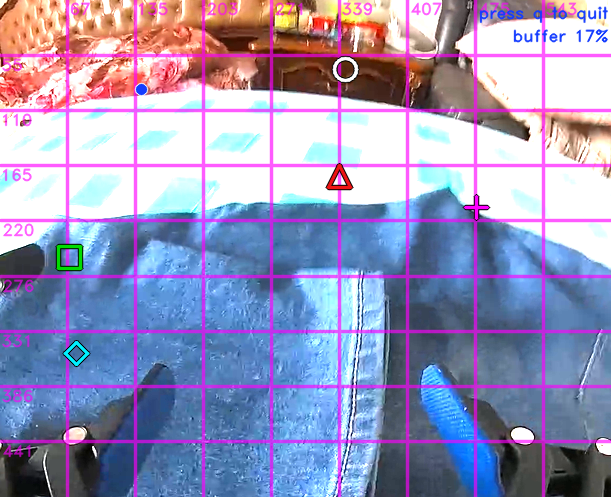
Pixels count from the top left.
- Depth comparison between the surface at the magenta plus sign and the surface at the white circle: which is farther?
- the surface at the white circle
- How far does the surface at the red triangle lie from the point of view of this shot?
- 31.0 cm
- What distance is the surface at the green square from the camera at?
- 20.9 cm
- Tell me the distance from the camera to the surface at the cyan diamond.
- 15.7 cm
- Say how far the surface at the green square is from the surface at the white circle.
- 98.2 cm
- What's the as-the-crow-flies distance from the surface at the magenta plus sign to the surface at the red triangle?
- 13.7 cm
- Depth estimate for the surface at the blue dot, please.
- 79.1 cm
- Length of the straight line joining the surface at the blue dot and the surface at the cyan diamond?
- 89.0 cm
